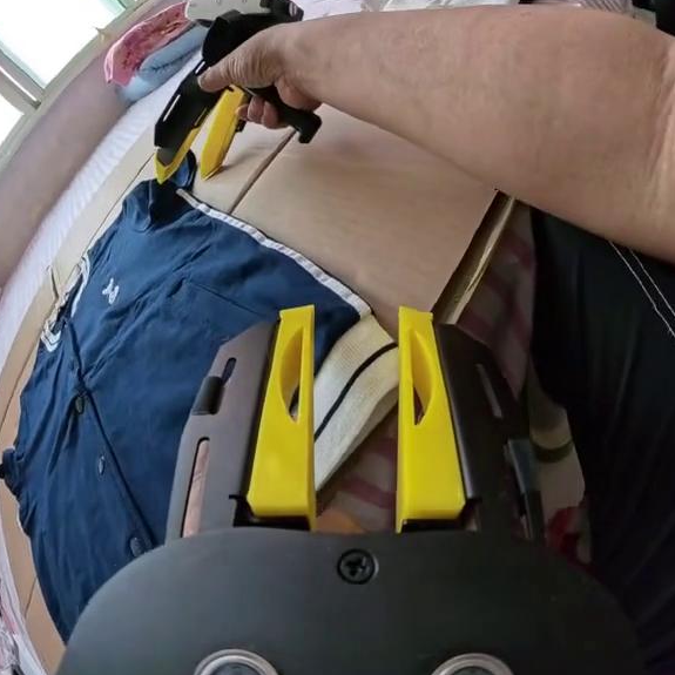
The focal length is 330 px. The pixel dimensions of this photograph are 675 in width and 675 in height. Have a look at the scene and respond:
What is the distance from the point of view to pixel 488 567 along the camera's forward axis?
0.155 feet

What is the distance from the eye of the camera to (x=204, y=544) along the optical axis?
0.052 meters

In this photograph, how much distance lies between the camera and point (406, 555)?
1.98 inches

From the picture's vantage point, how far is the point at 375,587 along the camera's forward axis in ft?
0.153

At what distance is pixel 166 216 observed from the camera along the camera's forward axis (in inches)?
11.49

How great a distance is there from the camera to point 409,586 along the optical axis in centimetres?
4.6

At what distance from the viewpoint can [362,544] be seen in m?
0.052

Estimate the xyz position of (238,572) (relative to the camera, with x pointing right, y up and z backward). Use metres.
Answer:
(-0.017, -0.041, -0.048)

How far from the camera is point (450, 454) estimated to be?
0.243 ft

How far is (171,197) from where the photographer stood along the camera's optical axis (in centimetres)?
29.6
